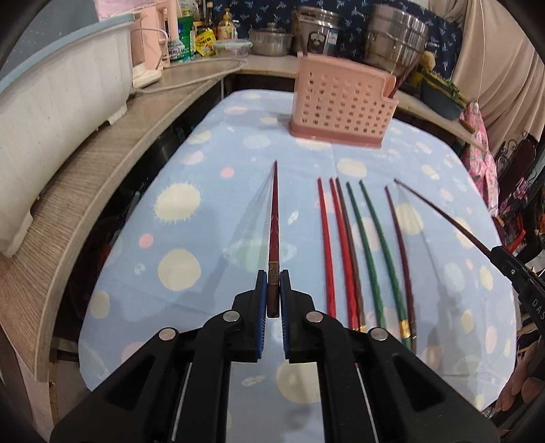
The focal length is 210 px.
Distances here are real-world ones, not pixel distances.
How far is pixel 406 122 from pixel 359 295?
2.643ft

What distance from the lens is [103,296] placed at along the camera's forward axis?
0.164 metres

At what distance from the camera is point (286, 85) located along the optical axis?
1.854 ft

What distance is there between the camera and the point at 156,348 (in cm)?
5.1

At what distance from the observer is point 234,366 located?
0.149 m

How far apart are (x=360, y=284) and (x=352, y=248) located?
0.043 m

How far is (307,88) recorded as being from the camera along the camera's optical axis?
27.9 centimetres

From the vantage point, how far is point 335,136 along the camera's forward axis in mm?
342

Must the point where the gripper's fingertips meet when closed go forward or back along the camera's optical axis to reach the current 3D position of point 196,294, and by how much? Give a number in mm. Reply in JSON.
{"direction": "forward", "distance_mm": 53}

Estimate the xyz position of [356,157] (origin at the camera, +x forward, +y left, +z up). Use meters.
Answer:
(0.328, -0.143, 0.108)

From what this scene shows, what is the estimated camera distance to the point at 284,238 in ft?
0.750

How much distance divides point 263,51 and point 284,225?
0.807 meters

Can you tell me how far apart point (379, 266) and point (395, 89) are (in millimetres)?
329

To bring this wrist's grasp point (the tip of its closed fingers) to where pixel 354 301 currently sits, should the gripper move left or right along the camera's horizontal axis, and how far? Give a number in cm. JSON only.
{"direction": "right", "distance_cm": 8.1}

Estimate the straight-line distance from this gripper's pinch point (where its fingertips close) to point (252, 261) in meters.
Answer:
0.082

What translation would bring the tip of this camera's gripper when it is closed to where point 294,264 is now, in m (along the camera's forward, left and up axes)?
(0.081, -0.022, -0.010)

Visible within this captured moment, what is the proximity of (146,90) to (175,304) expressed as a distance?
413 millimetres

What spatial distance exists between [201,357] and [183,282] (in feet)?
0.515

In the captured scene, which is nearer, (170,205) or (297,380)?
(297,380)

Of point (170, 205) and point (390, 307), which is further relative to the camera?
point (170, 205)

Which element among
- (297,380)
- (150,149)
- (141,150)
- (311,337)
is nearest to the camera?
(311,337)

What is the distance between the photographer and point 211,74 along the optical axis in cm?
38.8

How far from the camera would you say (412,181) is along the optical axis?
0.311 m

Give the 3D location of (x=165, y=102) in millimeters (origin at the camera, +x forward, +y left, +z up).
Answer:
(290, 189, 208)

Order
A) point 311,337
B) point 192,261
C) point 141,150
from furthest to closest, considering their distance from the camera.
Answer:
point 141,150 > point 192,261 > point 311,337

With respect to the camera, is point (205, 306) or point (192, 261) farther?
point (192, 261)

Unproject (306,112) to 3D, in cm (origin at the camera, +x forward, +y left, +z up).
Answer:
(31.6, -5.6, 18.2)
